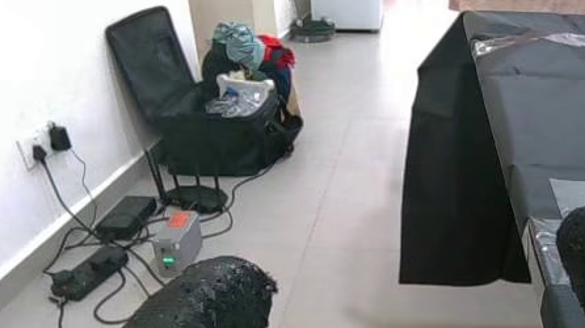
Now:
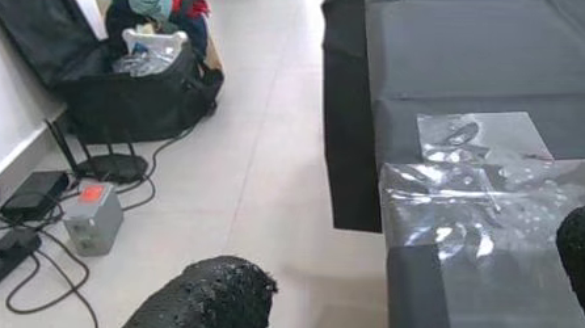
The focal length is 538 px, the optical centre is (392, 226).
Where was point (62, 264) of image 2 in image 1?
[145, 282]
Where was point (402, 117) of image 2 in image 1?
[534, 180]
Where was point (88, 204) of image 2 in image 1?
[175, 229]
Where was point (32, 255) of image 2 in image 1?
[119, 271]
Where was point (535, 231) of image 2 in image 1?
out of view
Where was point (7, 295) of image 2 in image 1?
[95, 306]
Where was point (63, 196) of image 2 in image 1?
[150, 219]
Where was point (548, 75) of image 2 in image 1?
out of view
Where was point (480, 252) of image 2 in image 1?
out of view
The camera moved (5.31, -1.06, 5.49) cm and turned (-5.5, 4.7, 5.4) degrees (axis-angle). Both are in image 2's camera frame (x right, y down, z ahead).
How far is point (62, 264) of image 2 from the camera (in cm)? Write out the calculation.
Match in image 1: (145, 282)
Lens distortion: small
Corrected for the turn = (145, 282) rotated by (5.5, -4.7, -5.4) degrees = (96, 257)
Parallax in x = 96 - 62 = 34 px
Pixels from centre = 96 - 392 = -296 px
Depth = (focal length * move right - pixels from centre * move ahead) / parallax = (538 * 5.31 - (-296) * 5.49) / 34 = (2856.78 - (-1625.04)) / 34 = 4481.82 / 34 = 131.8 cm
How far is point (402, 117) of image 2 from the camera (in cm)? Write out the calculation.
Match in image 1: (534, 180)
Lens distortion: small
Corrected for the turn = (534, 180) rotated by (5.5, -4.7, -5.4) degrees = (482, 118)
Parallax in x = 482 - 402 = 80 px
Pixels from centre = 482 - 392 = 90 px
Depth = (focal length * move right - pixels from centre * move ahead) / parallax = (538 * 5.31 - 90 * 5.49) / 80 = (2856.78 - 494.1) / 80 = 2362.68 / 80 = 29.5 cm
